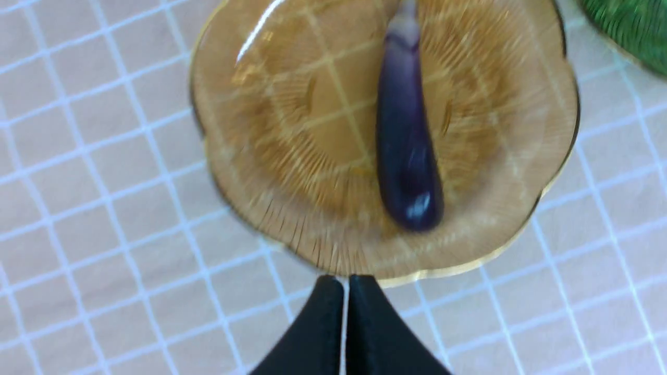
The green plate at (630, 26) sits 0.331 m from the camera.
The eggplant at (406, 151) is at a depth of 0.301 m.
The camera is separated from point (441, 313) by 0.342 m.
The depth of point (335, 179) is 0.342 m.
The camera sees point (41, 41) at a depth of 0.345 m.
Point (310, 258) appears at a camera distance of 0.311 m.
The distance between the lens and point (448, 292) is 0.341 m.
The z-distance from the camera to point (95, 77) is 0.345 m.
